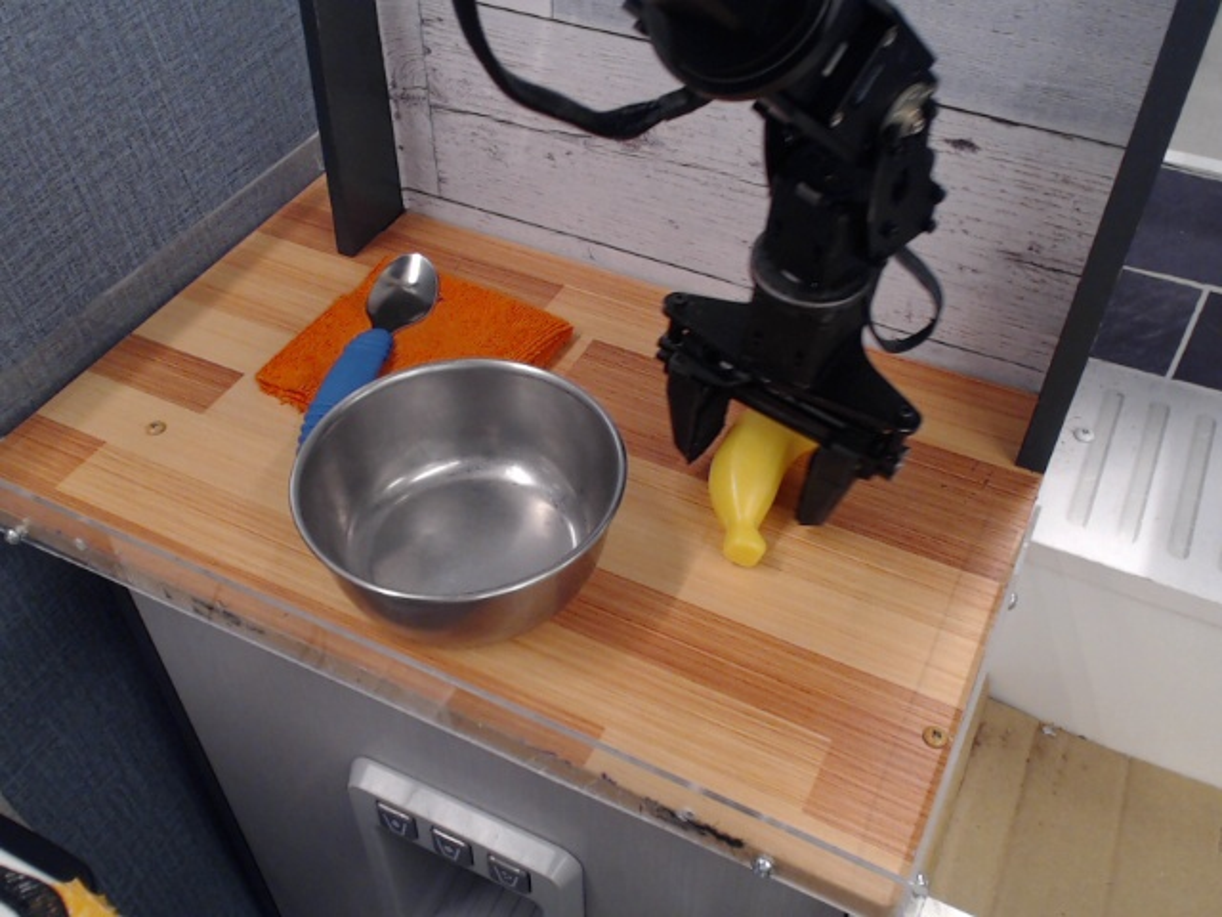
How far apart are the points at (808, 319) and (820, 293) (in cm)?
1.5
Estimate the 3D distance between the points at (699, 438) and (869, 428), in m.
0.077
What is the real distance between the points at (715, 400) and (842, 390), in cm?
6.3
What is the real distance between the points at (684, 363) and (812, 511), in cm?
7.4
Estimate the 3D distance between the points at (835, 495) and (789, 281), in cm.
9.1
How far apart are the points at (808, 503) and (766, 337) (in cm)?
7.4
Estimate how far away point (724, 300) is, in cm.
43.1
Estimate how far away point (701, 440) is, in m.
0.466
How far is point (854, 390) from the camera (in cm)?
40.6
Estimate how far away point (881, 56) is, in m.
0.293
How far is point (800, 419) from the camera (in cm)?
42.4
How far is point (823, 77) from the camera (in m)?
0.290
